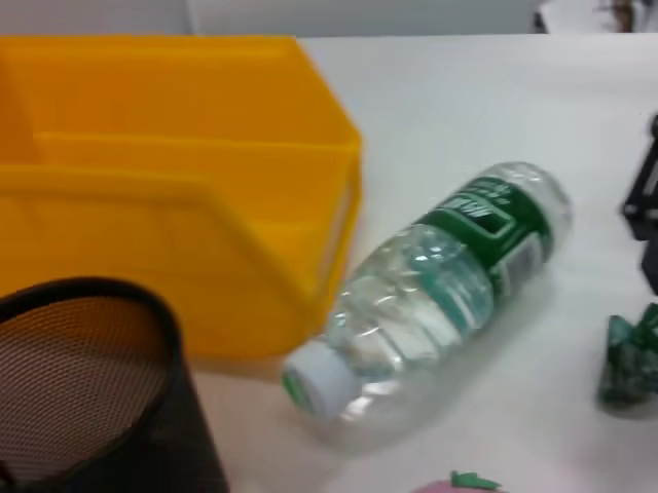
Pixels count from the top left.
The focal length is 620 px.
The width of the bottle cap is 28 mm.
